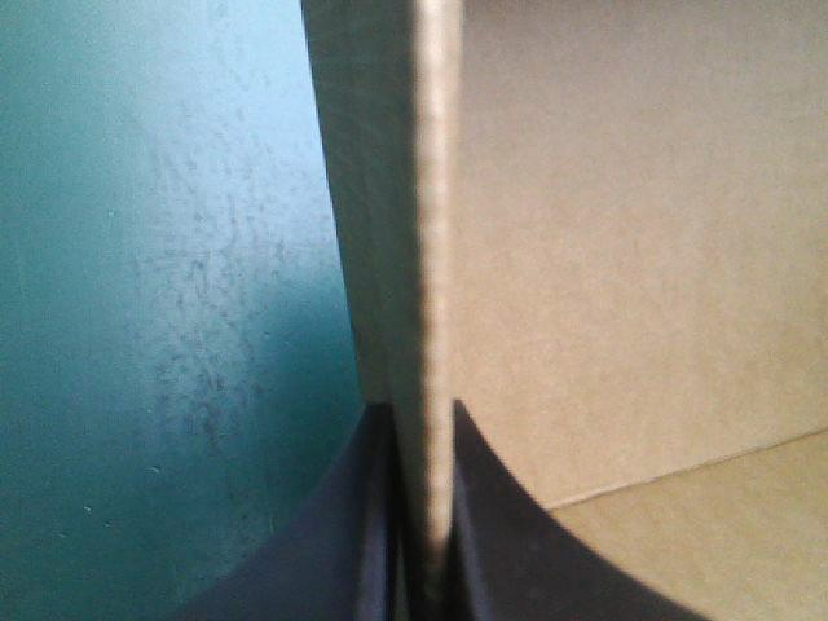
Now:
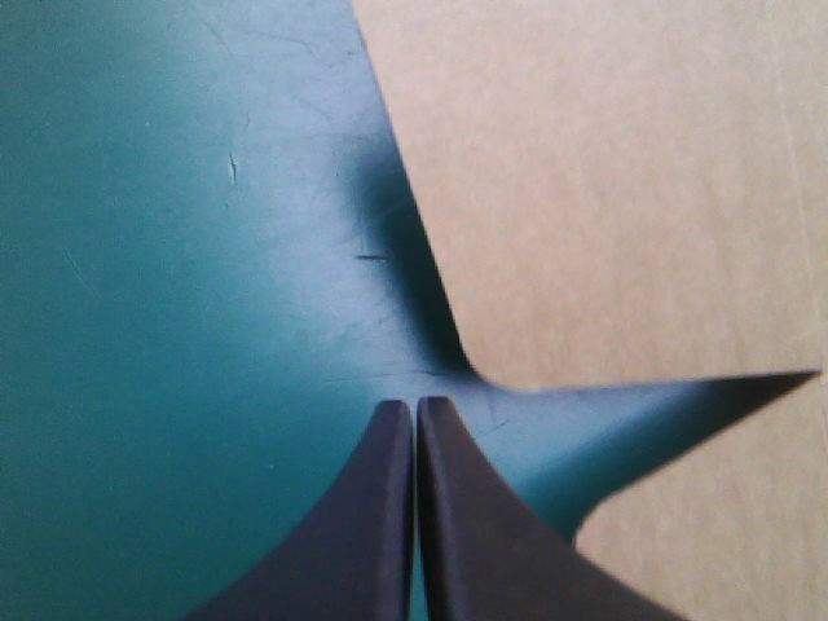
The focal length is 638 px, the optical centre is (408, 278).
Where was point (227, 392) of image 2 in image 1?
out of view
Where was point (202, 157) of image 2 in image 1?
out of view
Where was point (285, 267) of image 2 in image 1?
out of view
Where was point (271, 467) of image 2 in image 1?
out of view
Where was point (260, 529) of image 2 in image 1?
out of view
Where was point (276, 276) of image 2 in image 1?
out of view
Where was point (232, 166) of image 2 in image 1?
out of view
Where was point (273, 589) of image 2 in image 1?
on the gripper
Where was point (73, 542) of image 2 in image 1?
out of view
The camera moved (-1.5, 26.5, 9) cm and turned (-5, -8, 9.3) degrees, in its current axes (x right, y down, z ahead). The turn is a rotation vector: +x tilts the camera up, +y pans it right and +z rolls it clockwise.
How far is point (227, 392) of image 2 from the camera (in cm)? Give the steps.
Same point in image 1: out of view, so can't triangulate
Depth by eye ≈ 18.6 cm
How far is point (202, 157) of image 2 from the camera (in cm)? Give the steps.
Same point in image 1: out of view, so can't triangulate
Depth by eye ≈ 19.3 cm
